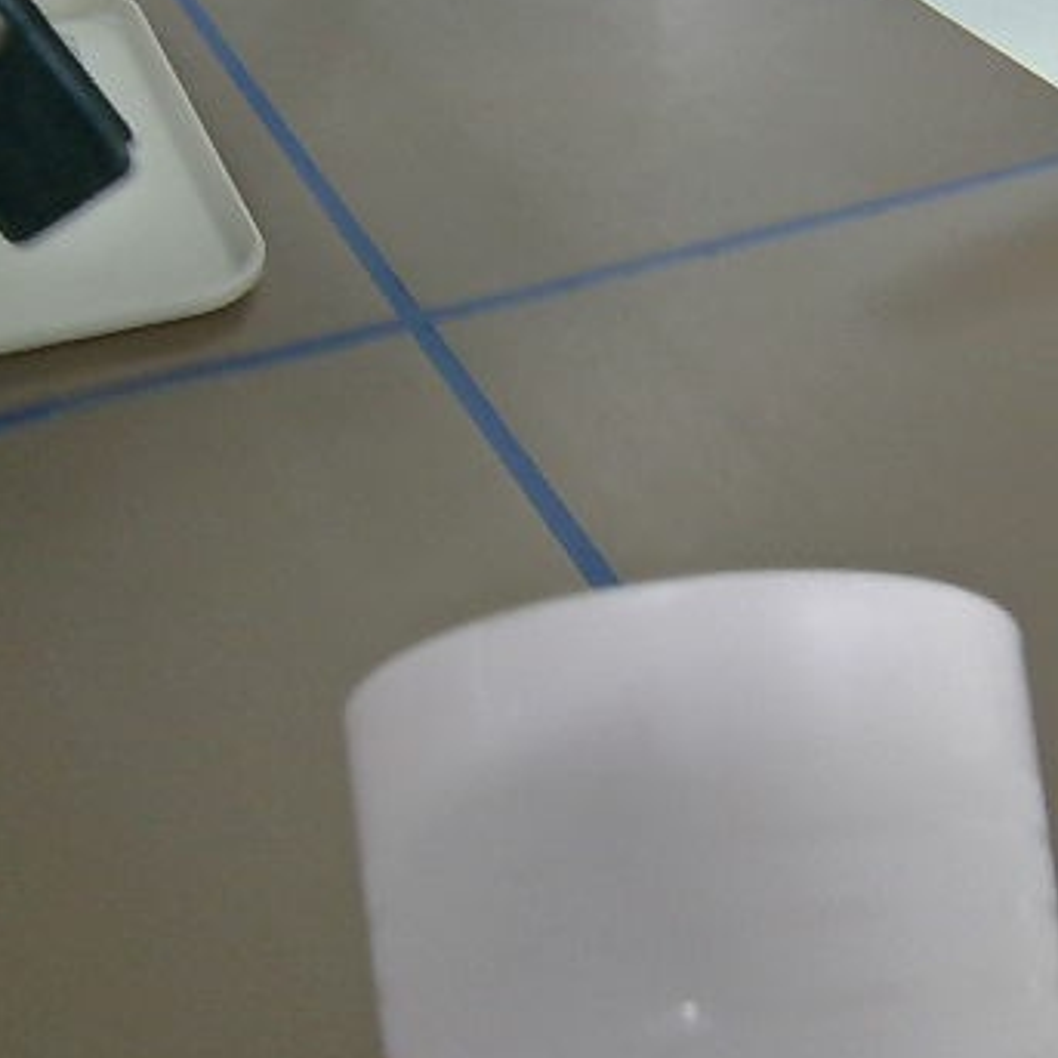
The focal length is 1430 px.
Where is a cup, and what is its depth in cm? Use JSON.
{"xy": [710, 877], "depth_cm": 11.8}
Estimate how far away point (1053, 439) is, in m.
0.55
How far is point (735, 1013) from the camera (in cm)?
11.6
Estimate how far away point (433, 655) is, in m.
0.14
